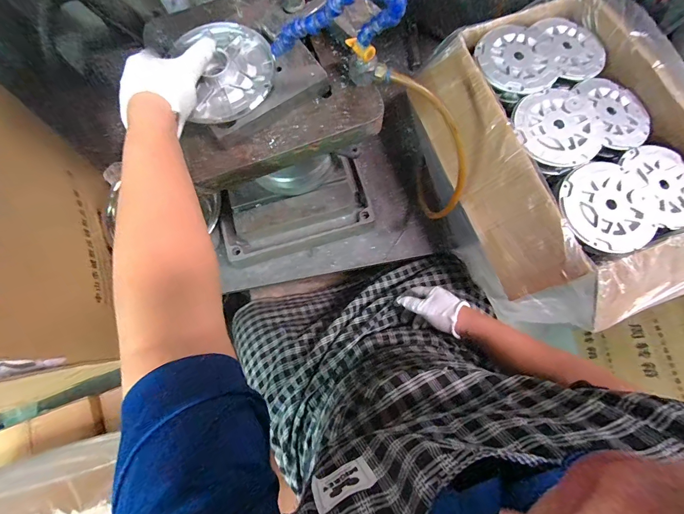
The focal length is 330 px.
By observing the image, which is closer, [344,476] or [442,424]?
[344,476]

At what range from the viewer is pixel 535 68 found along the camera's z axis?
53.5 cm

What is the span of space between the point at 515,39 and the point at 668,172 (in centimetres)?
31.6

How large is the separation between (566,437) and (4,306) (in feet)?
1.977

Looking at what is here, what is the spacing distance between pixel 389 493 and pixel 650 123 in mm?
672

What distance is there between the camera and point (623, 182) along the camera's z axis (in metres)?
0.484

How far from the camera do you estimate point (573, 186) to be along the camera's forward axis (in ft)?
1.586

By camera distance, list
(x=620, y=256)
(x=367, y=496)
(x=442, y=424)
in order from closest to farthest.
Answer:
1. (x=367, y=496)
2. (x=442, y=424)
3. (x=620, y=256)

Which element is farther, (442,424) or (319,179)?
(319,179)

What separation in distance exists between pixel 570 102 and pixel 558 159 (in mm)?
111

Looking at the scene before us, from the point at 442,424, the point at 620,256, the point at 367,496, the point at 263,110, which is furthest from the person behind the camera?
the point at 620,256

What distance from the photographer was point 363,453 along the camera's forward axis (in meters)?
0.257

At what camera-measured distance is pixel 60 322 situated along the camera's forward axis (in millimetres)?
524

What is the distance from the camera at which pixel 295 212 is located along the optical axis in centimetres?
60.5

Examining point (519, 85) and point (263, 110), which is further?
point (519, 85)

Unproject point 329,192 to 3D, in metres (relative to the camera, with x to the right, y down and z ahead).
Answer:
(-0.024, -0.124, 0.636)

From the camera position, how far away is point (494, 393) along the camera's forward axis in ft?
1.012

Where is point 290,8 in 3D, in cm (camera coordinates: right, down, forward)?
(-6.1, -29.5, 39.2)

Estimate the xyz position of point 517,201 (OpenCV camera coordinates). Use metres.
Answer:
(0.264, -0.083, 0.494)

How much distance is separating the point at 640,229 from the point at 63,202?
2.974ft

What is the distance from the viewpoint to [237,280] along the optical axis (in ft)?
2.145

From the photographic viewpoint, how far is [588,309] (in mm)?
484
